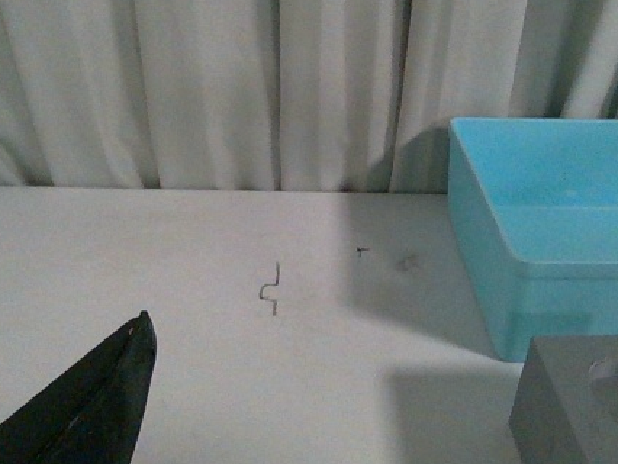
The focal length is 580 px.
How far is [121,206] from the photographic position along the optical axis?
0.621 metres

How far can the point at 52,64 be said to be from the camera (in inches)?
21.75

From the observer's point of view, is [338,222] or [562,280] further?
[338,222]

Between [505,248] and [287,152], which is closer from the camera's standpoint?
[505,248]

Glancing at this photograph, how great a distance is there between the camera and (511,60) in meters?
0.537

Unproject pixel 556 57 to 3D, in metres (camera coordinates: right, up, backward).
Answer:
(0.243, 0.172, -0.551)

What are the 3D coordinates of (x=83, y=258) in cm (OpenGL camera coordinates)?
(-21.0, -2.5, -54.8)

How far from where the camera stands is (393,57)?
543 mm

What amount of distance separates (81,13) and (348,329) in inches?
14.66

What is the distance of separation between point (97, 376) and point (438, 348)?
0.396m

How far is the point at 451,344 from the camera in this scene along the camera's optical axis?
45.5 cm

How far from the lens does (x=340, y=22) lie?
0.517 m

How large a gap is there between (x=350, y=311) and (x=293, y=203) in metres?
0.176

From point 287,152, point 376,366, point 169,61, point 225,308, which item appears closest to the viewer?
point 376,366

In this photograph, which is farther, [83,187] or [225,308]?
[83,187]

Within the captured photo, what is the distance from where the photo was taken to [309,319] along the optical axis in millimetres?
481

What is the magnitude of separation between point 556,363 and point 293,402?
0.587 ft

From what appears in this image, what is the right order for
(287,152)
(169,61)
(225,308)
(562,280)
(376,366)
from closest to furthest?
1. (562,280)
2. (376,366)
3. (225,308)
4. (169,61)
5. (287,152)

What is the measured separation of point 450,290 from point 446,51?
220mm

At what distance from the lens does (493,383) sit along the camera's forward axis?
42.1 cm

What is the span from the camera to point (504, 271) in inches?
15.79

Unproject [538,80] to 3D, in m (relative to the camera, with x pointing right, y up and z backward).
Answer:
(0.231, 0.152, -0.565)

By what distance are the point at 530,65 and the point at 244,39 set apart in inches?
11.02
